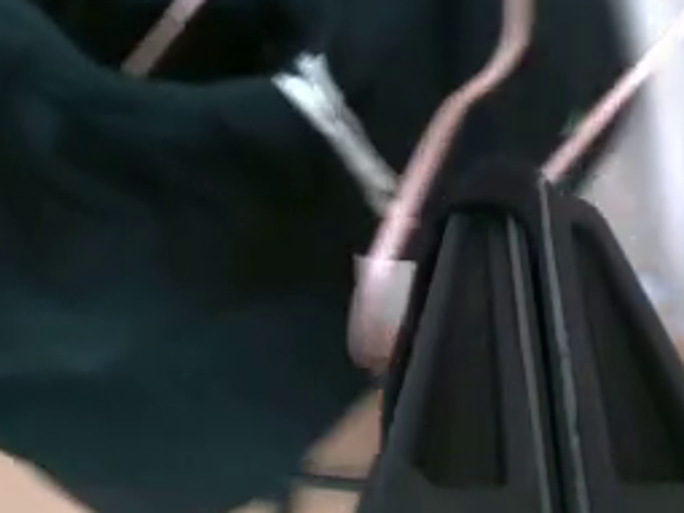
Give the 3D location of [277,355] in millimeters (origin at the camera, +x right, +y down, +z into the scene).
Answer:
(-43, 71, 642)

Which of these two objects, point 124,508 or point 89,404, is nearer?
point 89,404

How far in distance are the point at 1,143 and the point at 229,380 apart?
259 millimetres

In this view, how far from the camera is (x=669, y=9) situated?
654mm

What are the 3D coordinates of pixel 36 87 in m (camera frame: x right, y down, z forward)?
(-0.122, -0.069, 0.374)

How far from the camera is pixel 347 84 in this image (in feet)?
1.71

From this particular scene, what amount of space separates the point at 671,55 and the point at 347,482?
0.82m

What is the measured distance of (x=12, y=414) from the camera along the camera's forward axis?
466 millimetres

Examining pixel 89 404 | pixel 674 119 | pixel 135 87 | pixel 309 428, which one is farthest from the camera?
pixel 674 119

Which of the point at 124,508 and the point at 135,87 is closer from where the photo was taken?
the point at 135,87

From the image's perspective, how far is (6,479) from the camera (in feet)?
4.84

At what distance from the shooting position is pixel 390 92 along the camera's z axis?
1.847 feet

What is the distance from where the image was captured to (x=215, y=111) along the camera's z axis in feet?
1.41

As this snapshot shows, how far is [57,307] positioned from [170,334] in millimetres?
62

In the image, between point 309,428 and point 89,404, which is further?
point 309,428

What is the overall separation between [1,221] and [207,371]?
8.36 inches

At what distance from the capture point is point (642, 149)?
85.5 cm

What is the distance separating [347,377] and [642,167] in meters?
0.42

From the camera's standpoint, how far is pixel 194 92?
41.3 cm

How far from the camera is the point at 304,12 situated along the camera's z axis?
0.45 m

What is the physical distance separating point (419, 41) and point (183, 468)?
31.3cm

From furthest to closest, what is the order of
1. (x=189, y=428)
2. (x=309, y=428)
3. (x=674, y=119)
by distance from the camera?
(x=674, y=119), (x=309, y=428), (x=189, y=428)

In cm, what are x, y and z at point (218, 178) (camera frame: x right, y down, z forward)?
(-6.0, -3.9, 45.7)
